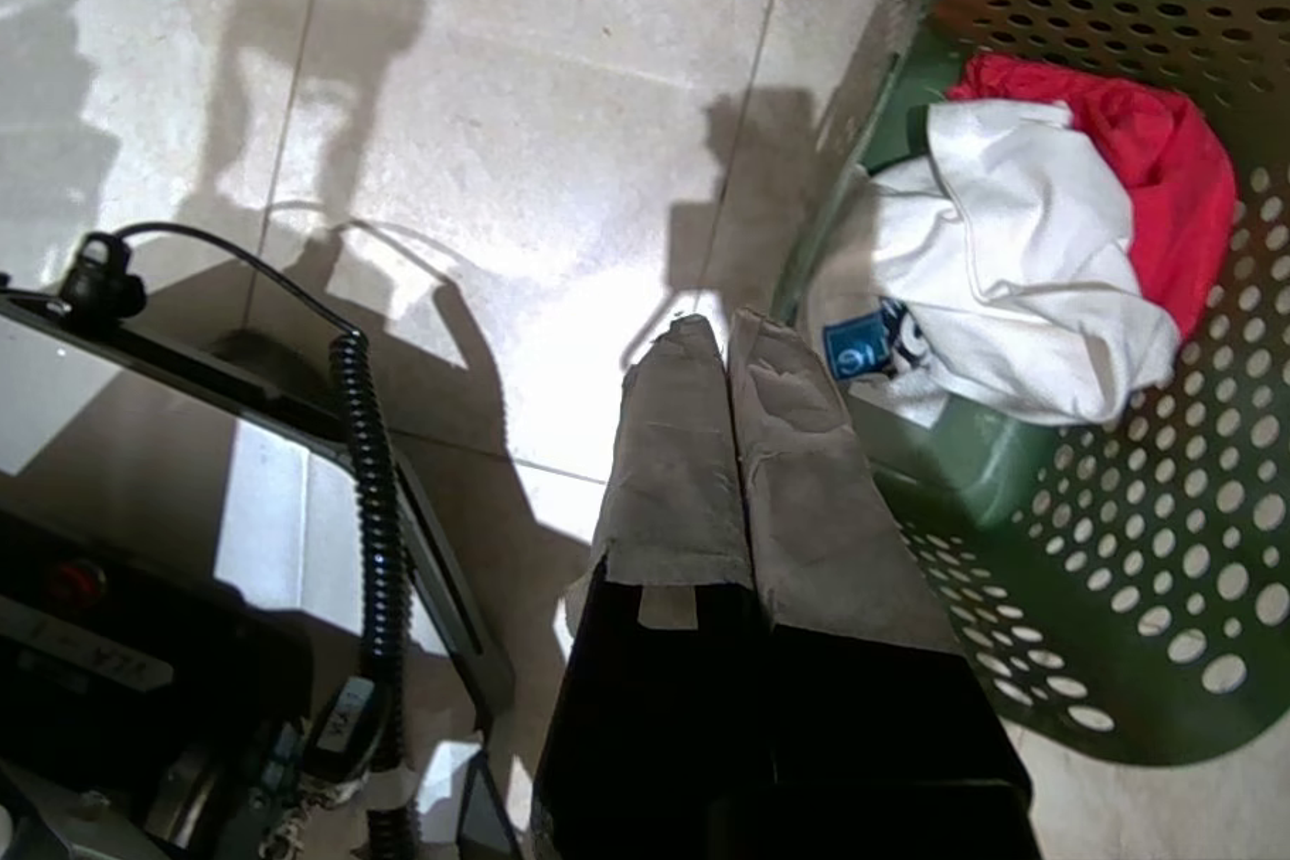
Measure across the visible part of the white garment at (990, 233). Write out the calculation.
Actual span ≈ 20.5 cm
Endpoints: (990, 99), (990, 405)
Span in pixels = 405 - 99 = 306 px
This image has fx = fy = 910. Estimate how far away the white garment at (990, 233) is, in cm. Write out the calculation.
Depth = focal length * actual span / span in pixels = 910 * 20.5 / 306 = 61.0 cm
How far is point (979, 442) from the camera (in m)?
0.719
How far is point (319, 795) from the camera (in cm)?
40.3
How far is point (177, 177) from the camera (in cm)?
72.3
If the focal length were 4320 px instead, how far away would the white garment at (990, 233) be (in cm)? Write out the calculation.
Depth = focal length * actual span / span in pixels = 4320 * 20.5 / 306 = 289.4 cm
